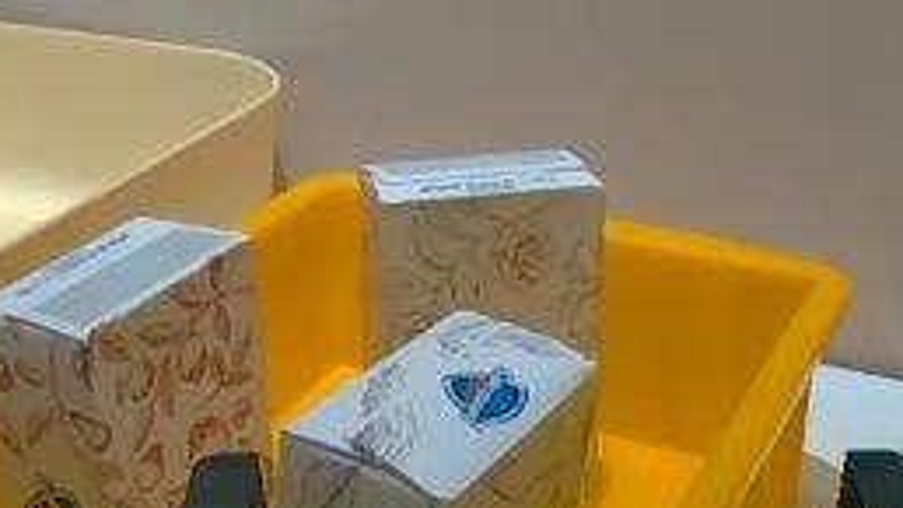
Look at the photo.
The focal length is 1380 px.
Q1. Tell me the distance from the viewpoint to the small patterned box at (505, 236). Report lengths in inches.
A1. approximately 14.3 inches

